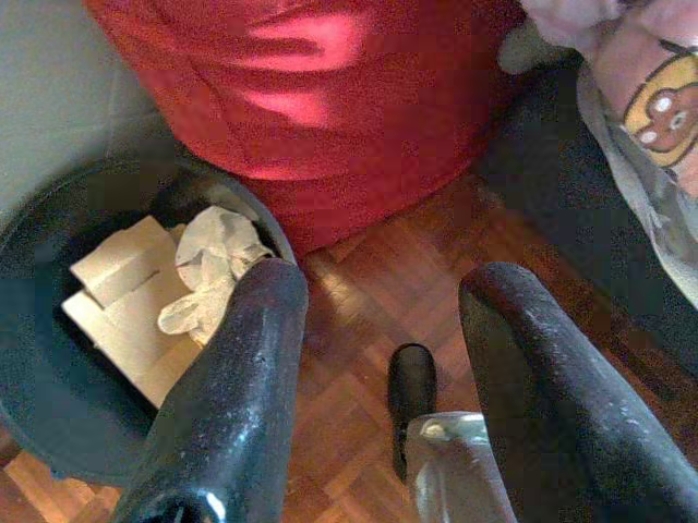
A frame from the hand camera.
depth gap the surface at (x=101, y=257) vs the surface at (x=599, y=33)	15.4 centimeters
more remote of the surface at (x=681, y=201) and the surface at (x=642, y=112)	the surface at (x=681, y=201)
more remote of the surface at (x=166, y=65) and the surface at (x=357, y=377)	the surface at (x=357, y=377)
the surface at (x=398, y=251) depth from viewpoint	67.5 centimeters
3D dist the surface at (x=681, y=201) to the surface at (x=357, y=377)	45.1 centimeters
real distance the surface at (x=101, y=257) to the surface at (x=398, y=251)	40.1 centimeters
